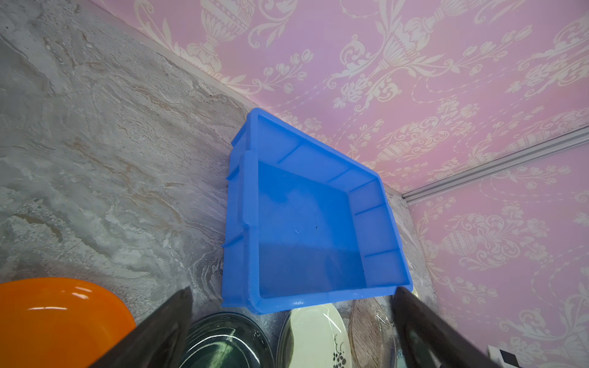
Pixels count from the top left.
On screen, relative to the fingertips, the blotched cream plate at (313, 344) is lower.
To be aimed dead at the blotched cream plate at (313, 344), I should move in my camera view down.
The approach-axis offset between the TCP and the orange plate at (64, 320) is 4.2cm.
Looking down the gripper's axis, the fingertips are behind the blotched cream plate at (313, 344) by 11.5cm.
